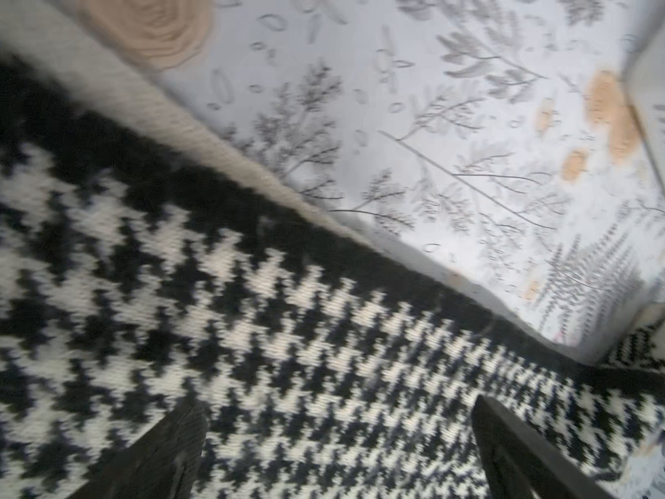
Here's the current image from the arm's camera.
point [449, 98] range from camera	0.13 metres.
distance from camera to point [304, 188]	0.12 metres.
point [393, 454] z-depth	0.18 metres.
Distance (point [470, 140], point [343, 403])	0.14 metres.
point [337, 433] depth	0.16 metres.
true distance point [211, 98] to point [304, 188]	0.04 metres.
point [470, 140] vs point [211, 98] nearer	Point [211, 98].
